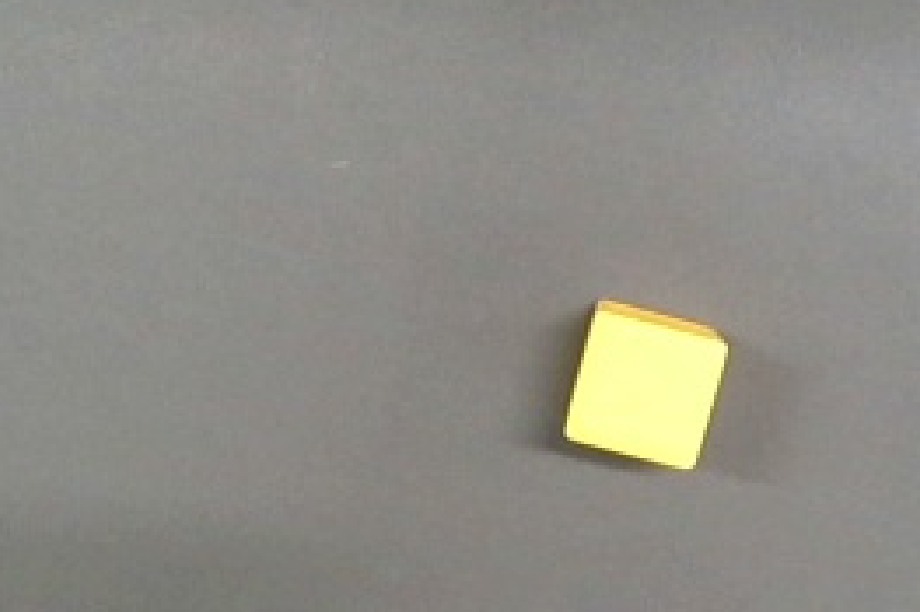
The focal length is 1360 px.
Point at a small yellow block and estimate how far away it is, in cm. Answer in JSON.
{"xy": [648, 372], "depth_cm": 50.1}
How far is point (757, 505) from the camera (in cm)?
56.0
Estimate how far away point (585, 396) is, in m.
0.504
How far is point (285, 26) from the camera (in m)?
0.531
